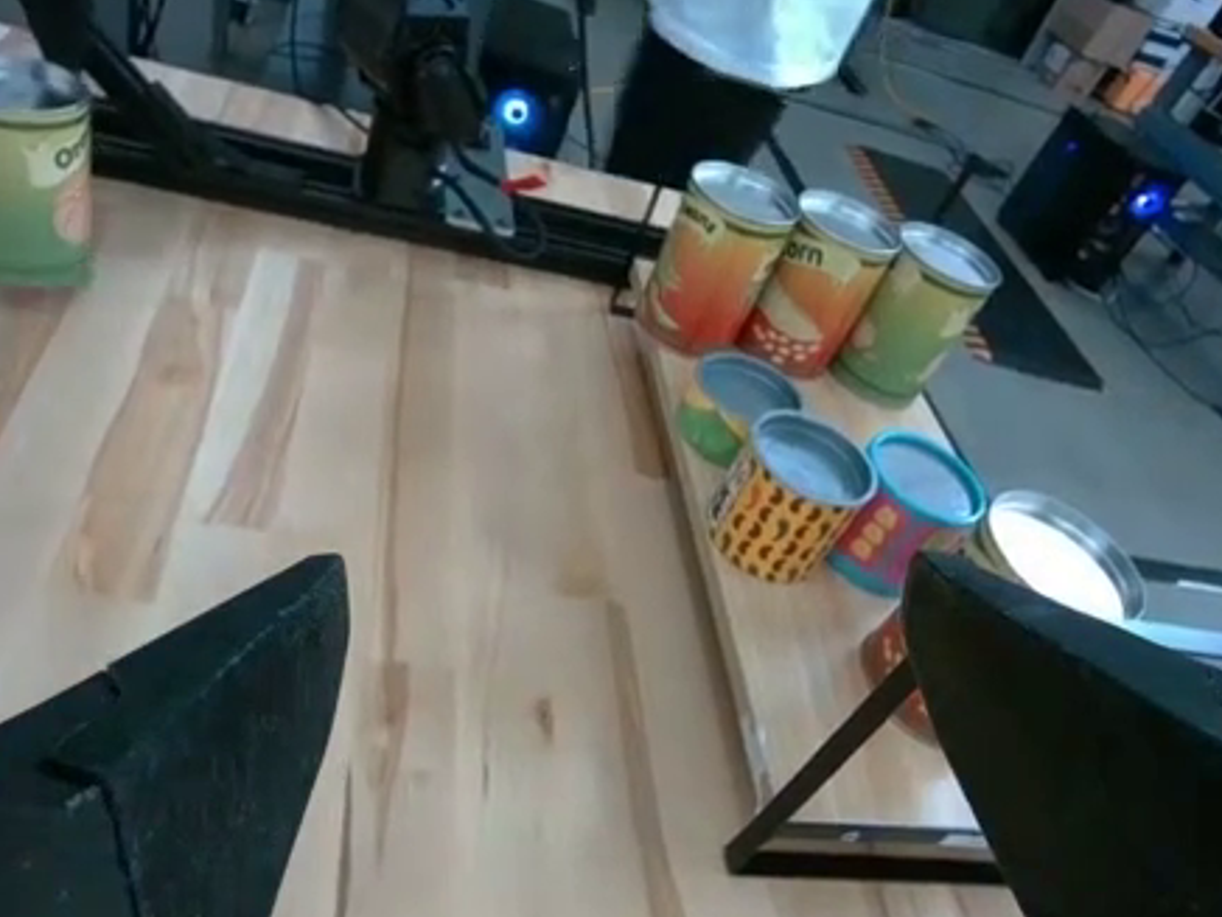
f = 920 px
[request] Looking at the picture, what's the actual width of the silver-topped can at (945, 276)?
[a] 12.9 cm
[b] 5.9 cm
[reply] b
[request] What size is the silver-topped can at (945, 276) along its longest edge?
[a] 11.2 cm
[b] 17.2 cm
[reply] a
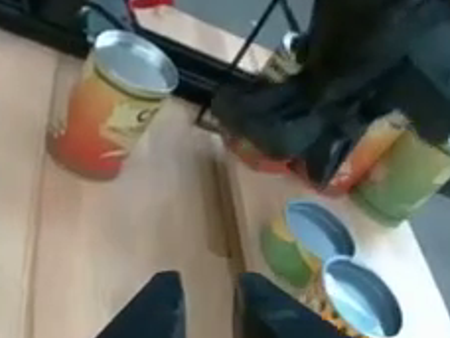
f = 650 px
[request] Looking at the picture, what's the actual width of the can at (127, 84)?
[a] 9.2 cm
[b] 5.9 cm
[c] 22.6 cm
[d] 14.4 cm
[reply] b
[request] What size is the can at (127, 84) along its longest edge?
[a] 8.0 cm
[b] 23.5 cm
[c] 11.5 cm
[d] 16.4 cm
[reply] c
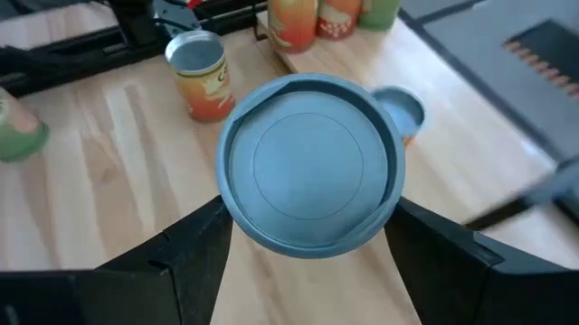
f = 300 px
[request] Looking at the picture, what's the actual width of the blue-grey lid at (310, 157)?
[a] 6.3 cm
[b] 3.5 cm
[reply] a
